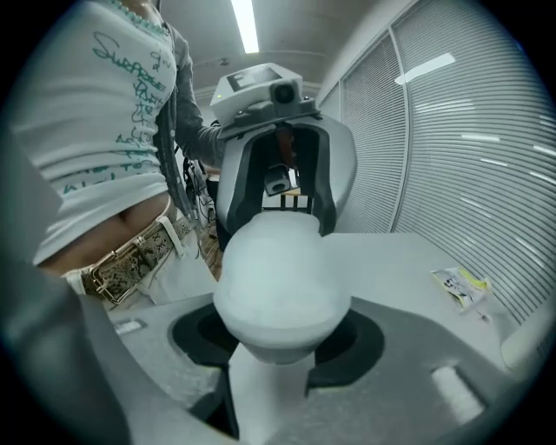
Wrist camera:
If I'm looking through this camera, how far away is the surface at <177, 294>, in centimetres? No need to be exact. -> 13 centimetres
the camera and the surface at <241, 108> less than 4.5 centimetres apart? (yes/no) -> no
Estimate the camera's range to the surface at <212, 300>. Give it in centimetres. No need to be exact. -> 7 centimetres
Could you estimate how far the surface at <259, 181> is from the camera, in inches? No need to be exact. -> 4 inches
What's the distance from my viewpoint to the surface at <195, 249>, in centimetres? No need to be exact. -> 21 centimetres
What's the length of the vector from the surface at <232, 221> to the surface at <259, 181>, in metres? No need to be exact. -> 0.05 metres
